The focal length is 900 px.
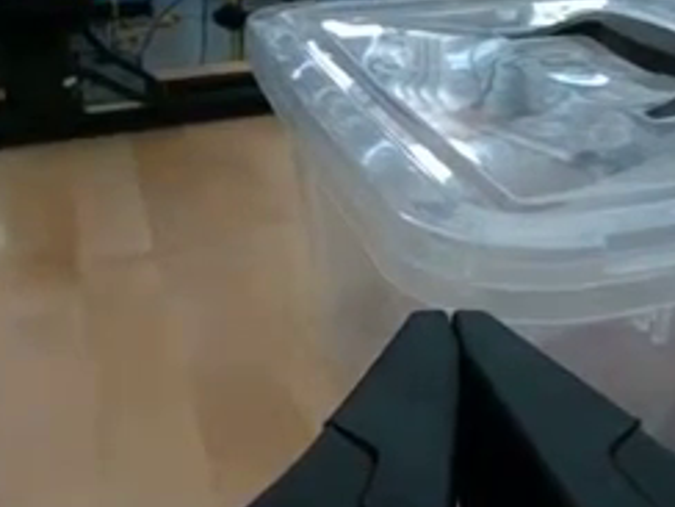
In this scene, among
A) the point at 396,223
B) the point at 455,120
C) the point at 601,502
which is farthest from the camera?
the point at 455,120

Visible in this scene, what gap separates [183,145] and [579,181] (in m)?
0.529

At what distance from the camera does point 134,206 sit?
1.961 ft

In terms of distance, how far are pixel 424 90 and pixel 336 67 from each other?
0.111 ft

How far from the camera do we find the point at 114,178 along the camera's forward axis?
64.7 centimetres

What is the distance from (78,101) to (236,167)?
0.163 meters

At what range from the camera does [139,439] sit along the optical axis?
0.381 meters

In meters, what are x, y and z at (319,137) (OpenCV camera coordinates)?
(-0.005, -0.032, 0.246)

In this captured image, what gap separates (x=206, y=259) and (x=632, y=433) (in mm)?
462

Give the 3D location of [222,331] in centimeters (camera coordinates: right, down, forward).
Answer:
(-5.7, 3.8, 45.4)

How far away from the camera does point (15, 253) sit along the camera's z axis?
546 millimetres

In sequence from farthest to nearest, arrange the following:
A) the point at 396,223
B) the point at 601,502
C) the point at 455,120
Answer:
the point at 455,120, the point at 396,223, the point at 601,502

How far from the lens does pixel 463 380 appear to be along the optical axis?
0.291ft

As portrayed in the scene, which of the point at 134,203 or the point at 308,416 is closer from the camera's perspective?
the point at 308,416

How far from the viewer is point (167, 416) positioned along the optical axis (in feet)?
1.290

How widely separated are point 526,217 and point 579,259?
15 millimetres

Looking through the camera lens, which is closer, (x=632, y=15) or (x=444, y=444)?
(x=444, y=444)

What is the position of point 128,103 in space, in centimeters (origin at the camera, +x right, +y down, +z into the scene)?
(-17.4, -12.6, 75.2)

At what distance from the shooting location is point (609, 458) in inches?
2.74

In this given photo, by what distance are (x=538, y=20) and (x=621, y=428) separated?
306mm

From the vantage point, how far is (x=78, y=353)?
0.443m

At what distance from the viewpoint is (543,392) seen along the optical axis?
83mm

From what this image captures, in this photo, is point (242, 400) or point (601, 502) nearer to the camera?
point (601, 502)
